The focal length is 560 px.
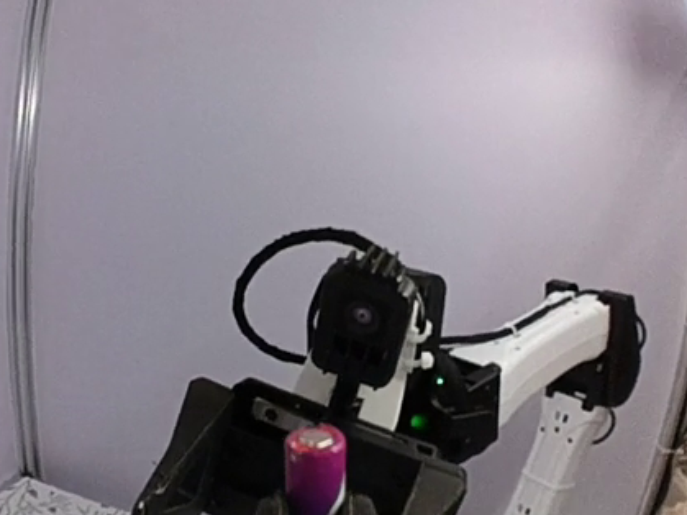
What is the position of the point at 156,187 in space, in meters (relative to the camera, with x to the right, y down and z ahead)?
(-0.271, -0.100, 0.777)

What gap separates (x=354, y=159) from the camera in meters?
0.728

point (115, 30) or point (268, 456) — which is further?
point (115, 30)

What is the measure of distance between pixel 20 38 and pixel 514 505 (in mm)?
959

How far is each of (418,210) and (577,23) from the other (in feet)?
1.104

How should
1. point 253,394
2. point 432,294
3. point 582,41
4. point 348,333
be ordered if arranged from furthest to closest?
point 582,41 → point 432,294 → point 253,394 → point 348,333

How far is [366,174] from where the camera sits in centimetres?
72.9

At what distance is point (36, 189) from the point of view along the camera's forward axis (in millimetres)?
811

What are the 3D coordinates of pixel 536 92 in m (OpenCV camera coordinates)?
(0.255, -0.213, 0.681)

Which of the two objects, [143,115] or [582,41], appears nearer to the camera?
[582,41]

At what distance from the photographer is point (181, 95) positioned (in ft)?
2.482

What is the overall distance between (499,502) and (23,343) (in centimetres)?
80.3

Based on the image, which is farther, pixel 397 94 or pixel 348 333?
pixel 397 94

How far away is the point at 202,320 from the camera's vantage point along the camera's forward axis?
0.786m

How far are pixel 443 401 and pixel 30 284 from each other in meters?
0.765

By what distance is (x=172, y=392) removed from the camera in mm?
808

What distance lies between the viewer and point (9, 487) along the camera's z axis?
761mm

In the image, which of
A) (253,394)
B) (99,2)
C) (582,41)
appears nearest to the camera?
(253,394)

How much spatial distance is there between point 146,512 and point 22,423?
2.813ft

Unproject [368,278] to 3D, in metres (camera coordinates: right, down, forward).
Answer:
(0.009, 0.008, 0.207)

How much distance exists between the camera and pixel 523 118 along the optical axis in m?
0.688

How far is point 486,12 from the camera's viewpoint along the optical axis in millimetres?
680

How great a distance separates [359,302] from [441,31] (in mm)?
587
